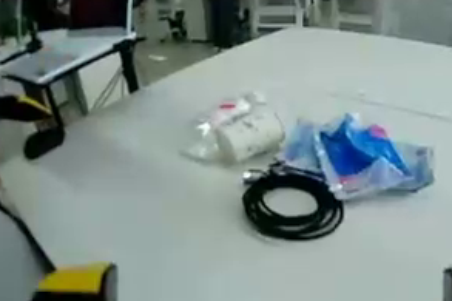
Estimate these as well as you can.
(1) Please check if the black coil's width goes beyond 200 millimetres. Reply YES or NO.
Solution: NO
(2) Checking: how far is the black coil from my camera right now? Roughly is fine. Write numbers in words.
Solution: three hundred forty-two millimetres
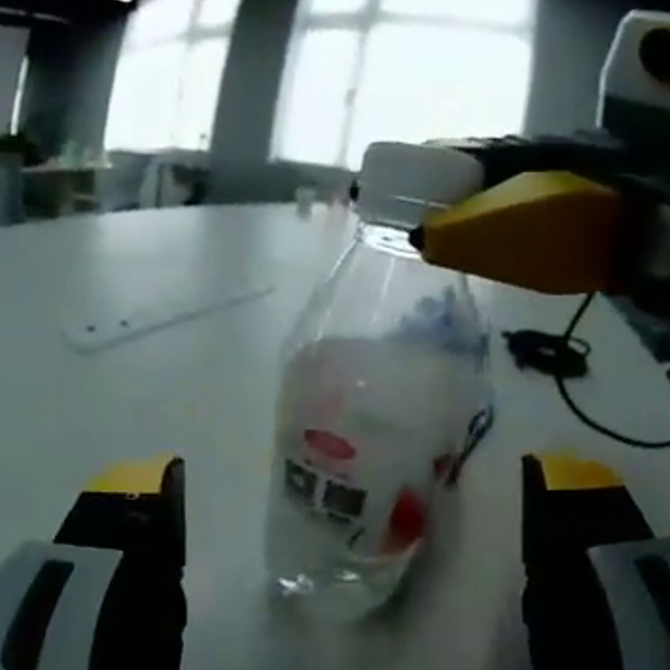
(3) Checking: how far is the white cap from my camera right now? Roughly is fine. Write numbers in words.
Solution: eighty-five millimetres
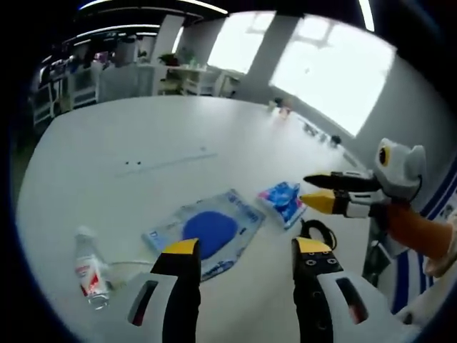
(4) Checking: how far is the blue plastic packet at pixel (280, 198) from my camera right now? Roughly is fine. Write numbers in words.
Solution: three hundred seventy-five millimetres
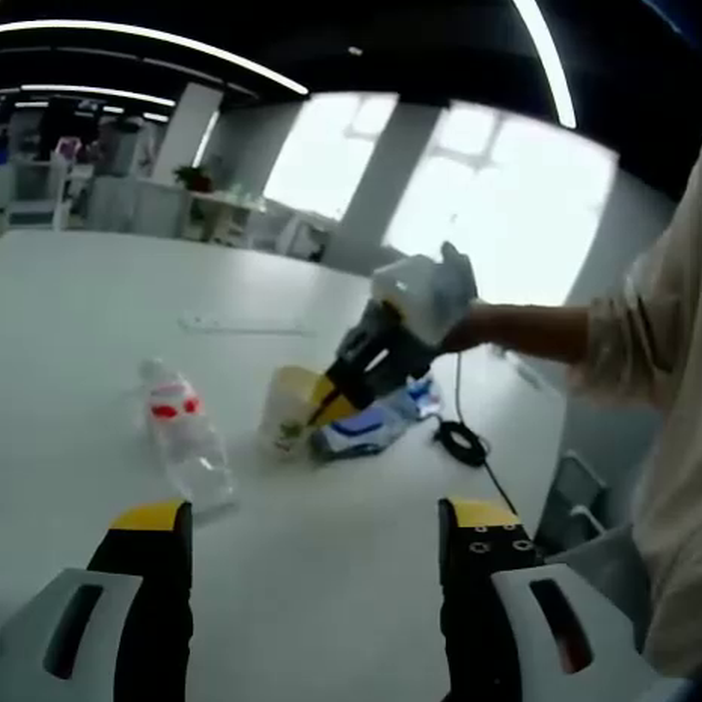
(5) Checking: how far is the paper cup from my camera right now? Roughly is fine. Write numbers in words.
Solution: three hundred two millimetres
